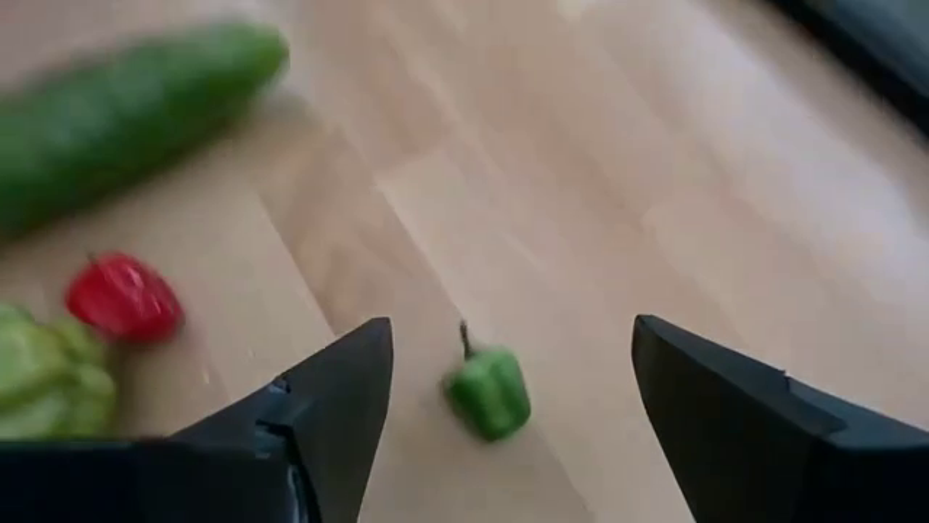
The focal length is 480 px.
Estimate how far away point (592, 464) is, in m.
0.180
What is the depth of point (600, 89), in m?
0.239
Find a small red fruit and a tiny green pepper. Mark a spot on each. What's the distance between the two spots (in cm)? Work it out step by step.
Small red fruit: pixel (125, 297), depth ≈ 17.6 cm
Tiny green pepper: pixel (488, 392), depth ≈ 17.6 cm
Difference in the image plane ≈ 14.1 cm
Depth difference = 17.6 - 17.6 = 0.0 cm
Distance = √(difference in the image plane² + depth difference²) = √(14.1² + 0.0²) = 14.1 cm
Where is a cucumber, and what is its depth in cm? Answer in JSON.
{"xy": [131, 108], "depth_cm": 19.0}
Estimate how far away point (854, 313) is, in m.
0.201
